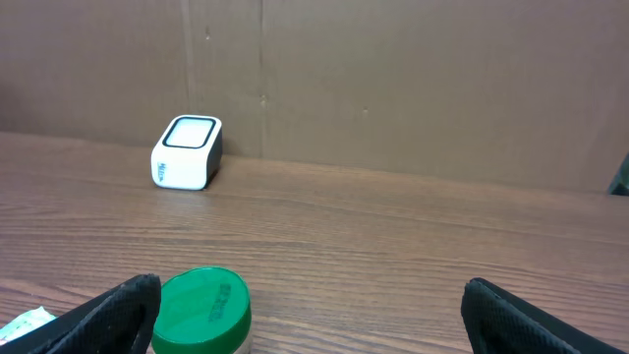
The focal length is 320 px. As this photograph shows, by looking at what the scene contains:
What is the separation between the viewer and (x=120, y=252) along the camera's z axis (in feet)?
1.22

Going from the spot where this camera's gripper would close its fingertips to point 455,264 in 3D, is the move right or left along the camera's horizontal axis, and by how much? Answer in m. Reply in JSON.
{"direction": "right", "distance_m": 0.177}

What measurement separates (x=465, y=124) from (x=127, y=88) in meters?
0.65

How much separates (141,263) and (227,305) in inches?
7.84

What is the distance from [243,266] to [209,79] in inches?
15.32

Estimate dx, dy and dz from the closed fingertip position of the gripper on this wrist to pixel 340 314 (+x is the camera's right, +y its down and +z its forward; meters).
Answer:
(0.029, 0.101, 0.218)

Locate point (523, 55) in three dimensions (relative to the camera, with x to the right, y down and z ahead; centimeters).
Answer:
(34.4, -19.5, 51.3)

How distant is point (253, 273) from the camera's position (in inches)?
13.94

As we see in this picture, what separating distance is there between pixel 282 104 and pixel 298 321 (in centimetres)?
40.6

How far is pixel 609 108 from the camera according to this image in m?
0.53

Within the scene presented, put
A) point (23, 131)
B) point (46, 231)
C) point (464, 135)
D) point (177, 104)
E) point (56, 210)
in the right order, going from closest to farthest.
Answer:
point (46, 231) < point (56, 210) < point (464, 135) < point (177, 104) < point (23, 131)

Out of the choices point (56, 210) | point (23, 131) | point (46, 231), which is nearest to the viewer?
point (46, 231)

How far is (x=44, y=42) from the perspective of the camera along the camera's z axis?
616 mm

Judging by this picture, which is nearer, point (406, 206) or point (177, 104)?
point (406, 206)

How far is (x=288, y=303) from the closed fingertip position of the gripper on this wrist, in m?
0.24

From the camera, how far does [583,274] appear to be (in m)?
0.39

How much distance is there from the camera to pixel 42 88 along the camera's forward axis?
0.66 meters

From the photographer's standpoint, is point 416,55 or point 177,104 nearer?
point 416,55

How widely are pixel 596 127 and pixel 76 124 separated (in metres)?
1.01

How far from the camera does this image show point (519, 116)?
55.2 centimetres

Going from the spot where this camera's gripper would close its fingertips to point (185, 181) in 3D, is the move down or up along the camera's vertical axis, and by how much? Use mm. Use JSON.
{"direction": "up", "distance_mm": 26}

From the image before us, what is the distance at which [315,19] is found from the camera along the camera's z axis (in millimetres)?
533

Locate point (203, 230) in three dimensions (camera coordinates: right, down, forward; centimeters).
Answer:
(-14.2, 7.2, 42.0)

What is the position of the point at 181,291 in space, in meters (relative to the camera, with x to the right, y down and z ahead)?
(-0.091, 0.081, 0.221)

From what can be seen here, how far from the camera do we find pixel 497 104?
0.55 m

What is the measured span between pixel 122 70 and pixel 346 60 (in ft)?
1.42
